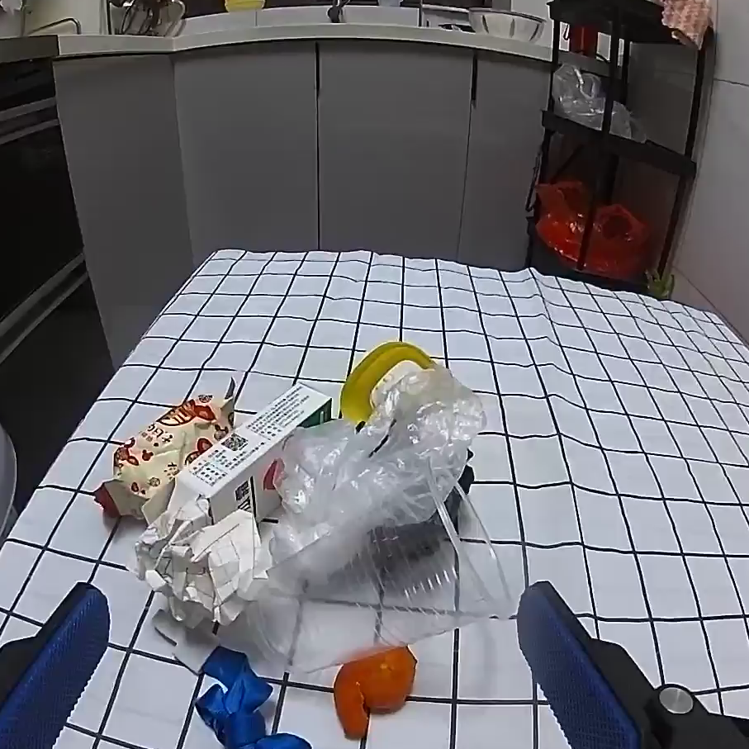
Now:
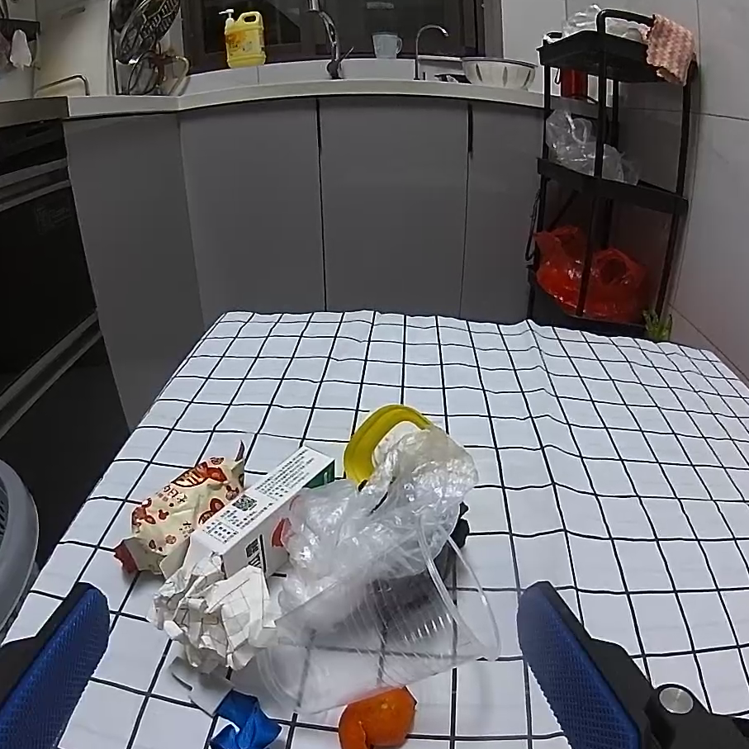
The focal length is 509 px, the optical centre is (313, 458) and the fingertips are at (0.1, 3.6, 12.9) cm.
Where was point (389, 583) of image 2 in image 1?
[390, 531]
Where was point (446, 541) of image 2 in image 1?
[453, 487]
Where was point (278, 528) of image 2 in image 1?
[270, 469]
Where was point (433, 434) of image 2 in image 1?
[437, 374]
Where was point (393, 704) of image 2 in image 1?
[392, 665]
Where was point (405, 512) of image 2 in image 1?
[408, 455]
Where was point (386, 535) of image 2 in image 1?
[387, 479]
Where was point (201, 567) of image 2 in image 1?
[186, 511]
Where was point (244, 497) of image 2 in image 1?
[233, 436]
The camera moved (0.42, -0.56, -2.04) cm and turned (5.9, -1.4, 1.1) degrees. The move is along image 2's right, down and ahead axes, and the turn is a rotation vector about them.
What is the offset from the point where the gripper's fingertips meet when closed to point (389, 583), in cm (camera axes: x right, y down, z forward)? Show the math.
Same point in image 1: (390, 531)
Lens distortion: small
With the camera's turn undone = (390, 531) rotated by (-5.9, 1.4, -1.1) degrees = (406, 584)
Parallax in x = 406 − 389 = 17 px
Pixels from centre = 406 − 313 = 93 px
Depth = (focal length × move right − pixels from centre × move ahead) ÷ parallax = (509 × 0.42 − 93 × (-2.04)) ÷ 17 = (213.78 − (-189.72)) ÷ 17 = 403.5 ÷ 17 = 23.7 cm
Right of the camera ≈ 3.7 cm
Down from the camera ≈ 6.0 cm
Offset = (right, down, depth) − fingertips = (3.7, 6.0, 23.7) − (0.1, 3.6, 12.9) = (3.6, 2.4, 10.8) cm
Would closing now pinch that exact spot? no
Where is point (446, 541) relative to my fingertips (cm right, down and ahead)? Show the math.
Same point in image 1: (453, 487)
Lens distortion: small
With the camera's turn undone = (453, 487) rotated by (-5.9, 1.4, -1.1) degrees = (469, 538)
Parallax in x = 469 − 446 = 23 px
Pixels from centre = 469 − 313 = 156 px
Depth = (focal length × move right − pixels from centre × move ahead) ÷ parallax = (509 × 0.42 − 156 × (-2.04)) ÷ 23 = (213.78 − (-318.24)) ÷ 23 = 532.02 ÷ 23 = 23.1 cm
Right of the camera ≈ 6.2 cm
Down from the camera ≈ 3.9 cm
Offset = (right, down, depth) − fingertips = (6.2, 3.9, 23.1) − (0.1, 3.6, 12.9) = (6.1, 0.3, 10.2) cm
Would closing now pinch that exact spot? no
